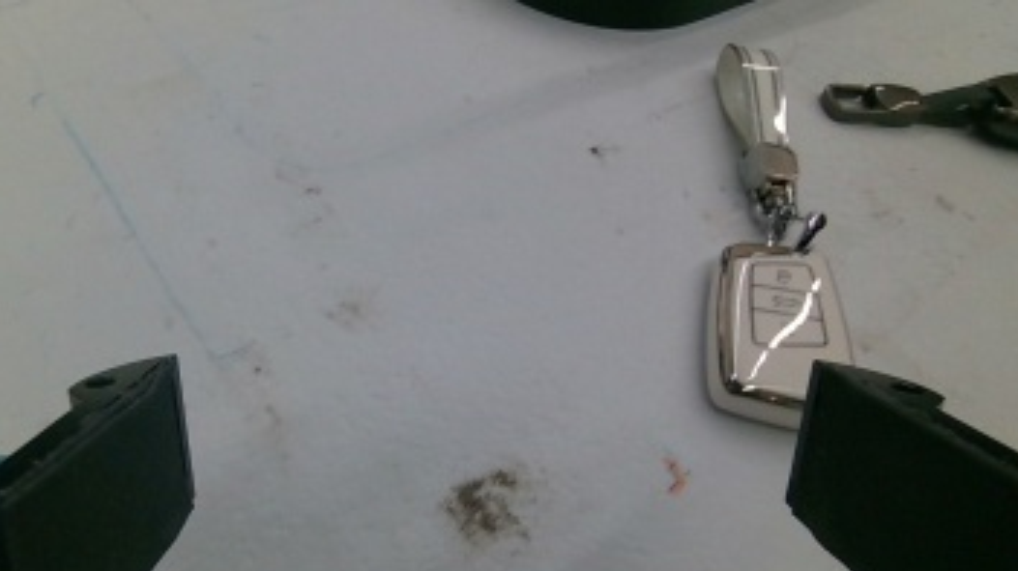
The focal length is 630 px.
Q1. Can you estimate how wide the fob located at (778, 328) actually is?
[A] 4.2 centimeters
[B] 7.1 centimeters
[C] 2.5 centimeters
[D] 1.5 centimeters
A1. [A]

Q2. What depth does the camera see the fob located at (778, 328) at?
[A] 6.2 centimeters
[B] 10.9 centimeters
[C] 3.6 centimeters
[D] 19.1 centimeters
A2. [D]

